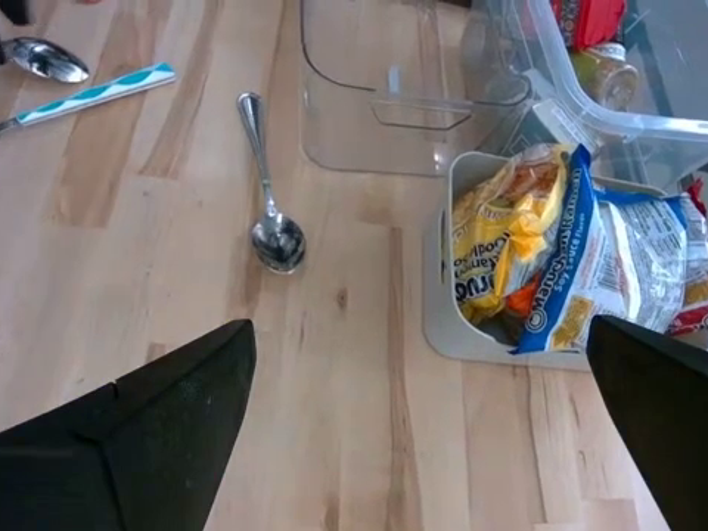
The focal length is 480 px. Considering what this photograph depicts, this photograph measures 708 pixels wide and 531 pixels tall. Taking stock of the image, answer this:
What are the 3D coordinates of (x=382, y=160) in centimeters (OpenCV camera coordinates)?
(2.6, -9.3, 42.4)

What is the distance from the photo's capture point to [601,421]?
14.24 inches

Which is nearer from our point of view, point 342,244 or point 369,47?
point 342,244

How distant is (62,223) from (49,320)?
71mm

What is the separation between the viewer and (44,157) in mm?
366

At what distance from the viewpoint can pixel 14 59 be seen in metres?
0.392

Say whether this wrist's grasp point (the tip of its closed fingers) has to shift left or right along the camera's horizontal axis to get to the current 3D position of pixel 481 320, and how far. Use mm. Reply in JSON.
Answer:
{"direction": "right", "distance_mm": 68}

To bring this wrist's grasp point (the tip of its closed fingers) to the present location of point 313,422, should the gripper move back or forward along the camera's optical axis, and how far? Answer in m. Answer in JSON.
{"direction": "forward", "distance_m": 0.216}

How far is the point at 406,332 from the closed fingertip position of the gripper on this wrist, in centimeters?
25.8

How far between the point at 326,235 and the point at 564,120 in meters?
0.197

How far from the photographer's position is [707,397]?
0.228ft

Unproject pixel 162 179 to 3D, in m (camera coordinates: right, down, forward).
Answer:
(-0.145, -0.066, 0.378)

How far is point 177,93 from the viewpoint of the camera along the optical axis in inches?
16.27

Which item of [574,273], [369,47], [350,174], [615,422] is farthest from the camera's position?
[369,47]

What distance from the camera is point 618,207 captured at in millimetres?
312

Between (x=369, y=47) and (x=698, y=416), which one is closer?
(x=698, y=416)

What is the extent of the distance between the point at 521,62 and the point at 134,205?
340 mm

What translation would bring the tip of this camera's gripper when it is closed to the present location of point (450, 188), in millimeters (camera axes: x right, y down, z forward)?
(48, -71, 218)

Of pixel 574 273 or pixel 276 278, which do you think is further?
pixel 276 278

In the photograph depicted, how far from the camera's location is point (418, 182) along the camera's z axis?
0.424m

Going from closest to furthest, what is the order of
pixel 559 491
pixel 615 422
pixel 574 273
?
pixel 615 422, pixel 574 273, pixel 559 491

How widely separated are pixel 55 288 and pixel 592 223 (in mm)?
347

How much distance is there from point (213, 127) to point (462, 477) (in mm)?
332

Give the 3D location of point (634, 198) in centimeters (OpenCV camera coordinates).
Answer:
(19.8, -4.7, 32.4)

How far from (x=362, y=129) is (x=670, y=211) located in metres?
0.255

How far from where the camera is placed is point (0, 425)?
0.292m

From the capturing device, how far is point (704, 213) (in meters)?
0.332
